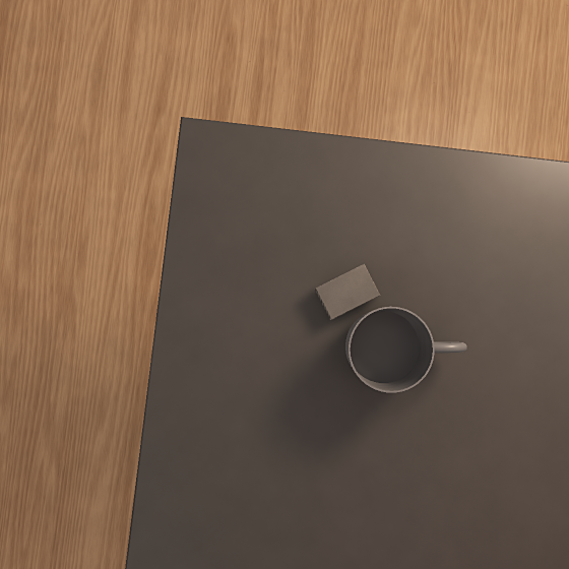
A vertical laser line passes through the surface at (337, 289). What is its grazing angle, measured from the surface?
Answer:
90°.
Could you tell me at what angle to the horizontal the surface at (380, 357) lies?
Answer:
0°.
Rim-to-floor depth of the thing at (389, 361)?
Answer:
67 mm.
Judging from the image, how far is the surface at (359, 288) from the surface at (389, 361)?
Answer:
89 mm.
